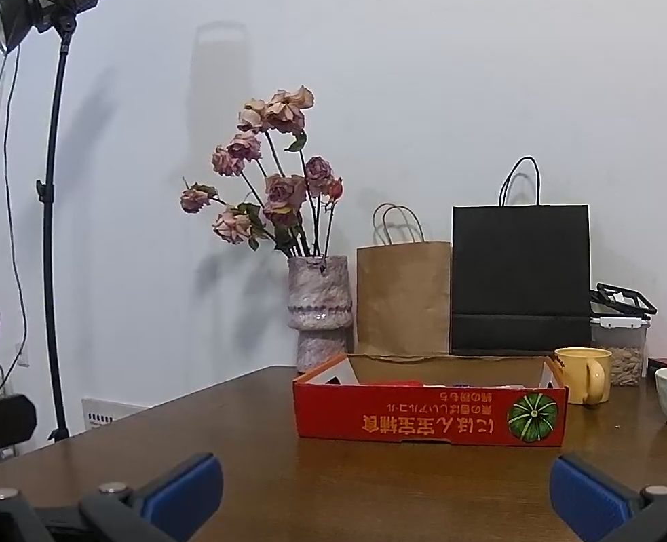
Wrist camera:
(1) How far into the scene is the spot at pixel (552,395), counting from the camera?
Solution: Approximately 50.7 cm.
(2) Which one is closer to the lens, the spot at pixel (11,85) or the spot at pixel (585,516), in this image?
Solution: The spot at pixel (585,516) is closer.
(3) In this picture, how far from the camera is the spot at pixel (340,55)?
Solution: 110.2 cm from the camera.
